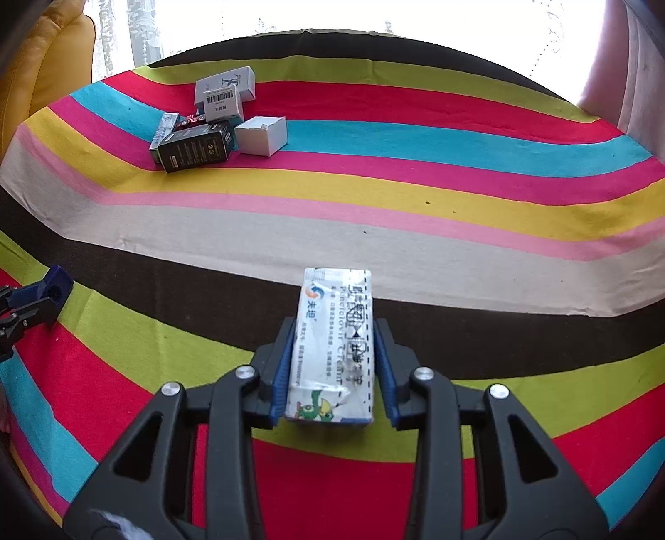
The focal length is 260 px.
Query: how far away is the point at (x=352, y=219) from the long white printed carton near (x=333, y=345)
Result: 12.5 centimeters
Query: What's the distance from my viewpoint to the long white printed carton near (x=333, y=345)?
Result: 9.9 centimeters
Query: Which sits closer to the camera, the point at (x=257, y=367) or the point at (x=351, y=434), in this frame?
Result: The point at (x=257, y=367)
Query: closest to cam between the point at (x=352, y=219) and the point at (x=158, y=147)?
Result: The point at (x=352, y=219)
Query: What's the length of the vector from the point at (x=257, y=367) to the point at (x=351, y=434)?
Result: 6.3 centimeters
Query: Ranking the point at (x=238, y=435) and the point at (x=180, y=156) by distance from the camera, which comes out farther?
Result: The point at (x=180, y=156)
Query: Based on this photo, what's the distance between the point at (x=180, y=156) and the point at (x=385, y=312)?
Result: 29.3 centimeters
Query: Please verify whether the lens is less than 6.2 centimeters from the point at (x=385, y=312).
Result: Nope
